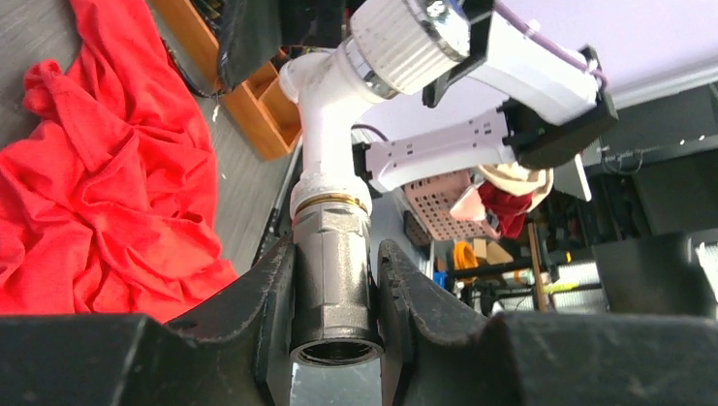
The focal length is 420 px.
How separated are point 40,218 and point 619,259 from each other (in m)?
4.24

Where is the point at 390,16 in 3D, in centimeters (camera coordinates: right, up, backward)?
(1.0, 6.1, -13.6)

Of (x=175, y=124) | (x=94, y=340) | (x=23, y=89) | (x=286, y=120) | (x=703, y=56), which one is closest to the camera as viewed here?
(x=94, y=340)

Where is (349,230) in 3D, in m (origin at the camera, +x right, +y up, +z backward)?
(-0.003, -0.008, -0.129)

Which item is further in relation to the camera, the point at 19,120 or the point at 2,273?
the point at 19,120

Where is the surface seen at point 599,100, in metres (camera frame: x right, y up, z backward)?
(0.249, 0.107, -0.441)

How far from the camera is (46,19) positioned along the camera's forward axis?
392 millimetres

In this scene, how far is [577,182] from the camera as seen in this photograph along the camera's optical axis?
1.11m

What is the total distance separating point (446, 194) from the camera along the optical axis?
40.73 inches

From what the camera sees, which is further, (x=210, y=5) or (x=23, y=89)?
(x=210, y=5)

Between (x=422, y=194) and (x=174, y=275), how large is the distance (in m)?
0.74

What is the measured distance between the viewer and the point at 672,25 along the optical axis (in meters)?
0.71

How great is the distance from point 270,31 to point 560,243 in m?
4.40

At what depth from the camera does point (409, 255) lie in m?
1.03

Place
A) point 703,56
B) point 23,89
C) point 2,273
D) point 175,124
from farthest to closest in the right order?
1. point 703,56
2. point 175,124
3. point 23,89
4. point 2,273

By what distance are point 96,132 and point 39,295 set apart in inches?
5.80

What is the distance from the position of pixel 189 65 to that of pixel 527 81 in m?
0.41

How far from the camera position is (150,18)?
0.46m

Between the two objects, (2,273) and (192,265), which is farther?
(192,265)

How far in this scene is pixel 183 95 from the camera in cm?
48.9

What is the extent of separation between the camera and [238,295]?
3.55 inches

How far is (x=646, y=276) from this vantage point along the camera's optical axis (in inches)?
139.74

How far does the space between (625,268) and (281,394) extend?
4.27m
